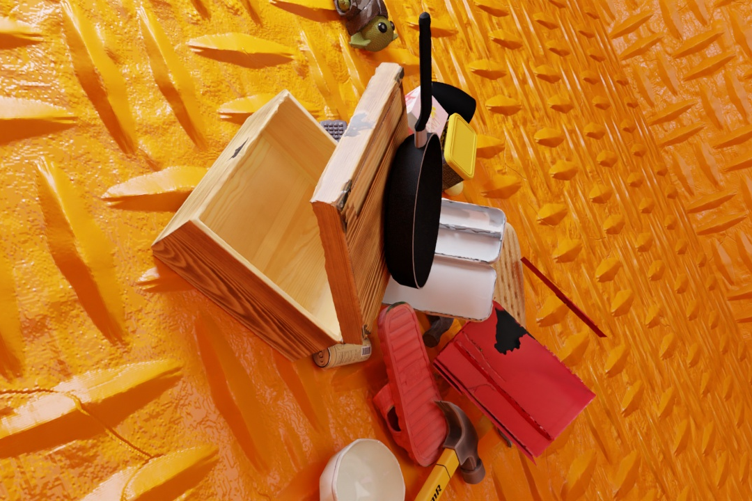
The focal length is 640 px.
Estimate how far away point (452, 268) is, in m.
0.951
